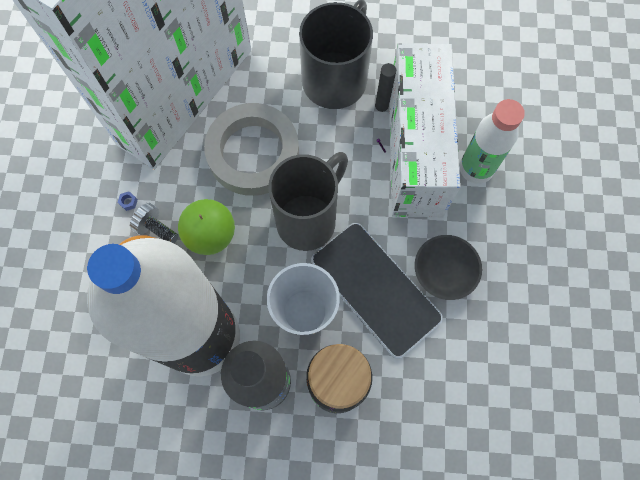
the spot at (257, 36) observed depth = 0.805 meters
3D dist the cup at (303, 298) to the spot at (311, 242) = 0.066 meters
estimated depth of the mug at (306, 196) = 0.731 meters
the spot at (355, 405) or the bolt at (151, 223) farther away = the bolt at (151, 223)
the bowl at (448, 267) camera depth = 0.704 meters
the spot at (434, 18) camera depth = 0.813 meters
